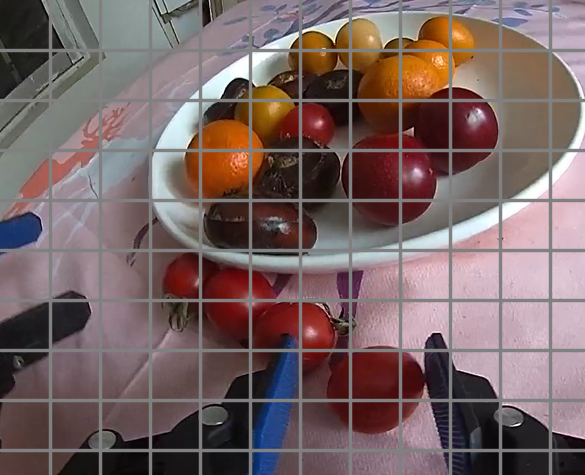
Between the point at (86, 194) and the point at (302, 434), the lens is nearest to the point at (302, 434).
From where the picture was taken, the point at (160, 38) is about 1301 mm away.
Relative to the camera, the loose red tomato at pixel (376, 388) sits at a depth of 108 mm.
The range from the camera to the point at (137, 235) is 241 mm.
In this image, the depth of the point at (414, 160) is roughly 143 mm.
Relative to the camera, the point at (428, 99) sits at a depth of 165 mm.
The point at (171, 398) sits 153 mm from the camera.
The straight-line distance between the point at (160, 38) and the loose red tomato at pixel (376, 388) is 1554 mm.
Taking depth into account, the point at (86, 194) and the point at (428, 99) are 288 mm apart.
